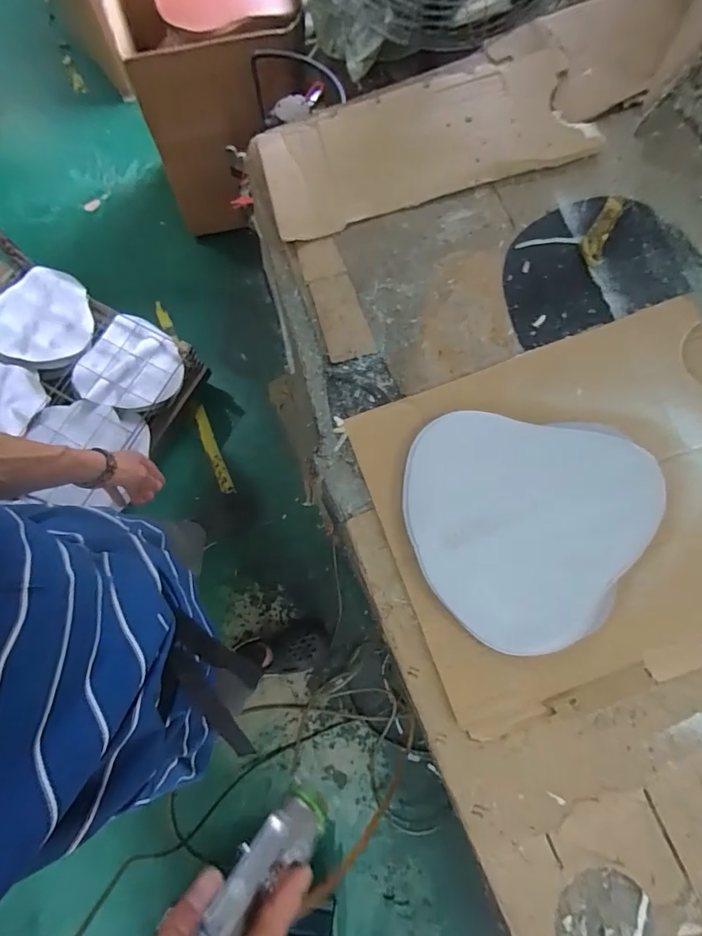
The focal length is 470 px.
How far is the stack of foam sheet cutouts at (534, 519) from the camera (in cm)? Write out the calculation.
Edge pixels: (401, 506), (666, 506)
Actual size ≈ 38.3 cm
Size in the image = 666 − 401 = 265 px
Depth = focal length × actual size / size in the image = 470 × 38.3 / 265 = 67.9 cm
